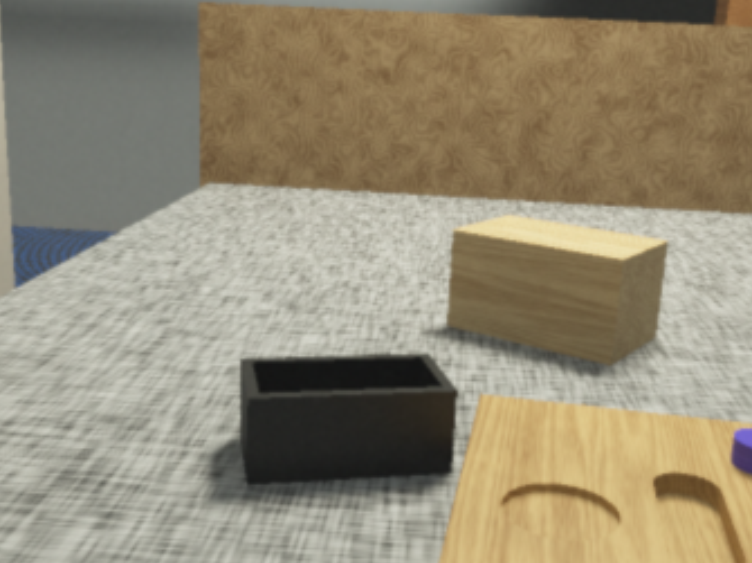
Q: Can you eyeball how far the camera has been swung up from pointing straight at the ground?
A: 76 deg
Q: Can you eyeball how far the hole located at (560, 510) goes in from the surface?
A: 0.4cm
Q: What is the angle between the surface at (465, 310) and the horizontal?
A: 90 deg
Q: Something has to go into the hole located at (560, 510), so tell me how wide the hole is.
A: 4.3cm
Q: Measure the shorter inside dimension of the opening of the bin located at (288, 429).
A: 3.7cm
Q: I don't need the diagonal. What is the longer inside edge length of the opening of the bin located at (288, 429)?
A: 7.6cm
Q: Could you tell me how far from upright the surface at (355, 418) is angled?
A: 0 deg
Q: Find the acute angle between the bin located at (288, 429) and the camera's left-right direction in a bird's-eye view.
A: 12 deg
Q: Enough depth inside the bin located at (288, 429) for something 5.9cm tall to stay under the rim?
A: Nope
